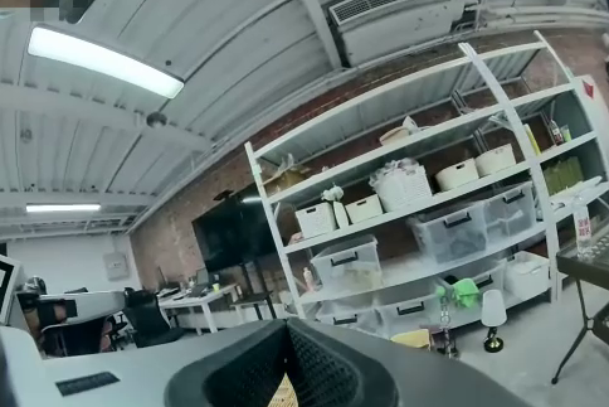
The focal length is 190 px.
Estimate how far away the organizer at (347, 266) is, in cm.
117.4
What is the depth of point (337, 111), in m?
1.243
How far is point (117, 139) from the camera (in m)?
1.829
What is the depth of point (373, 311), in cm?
113.6
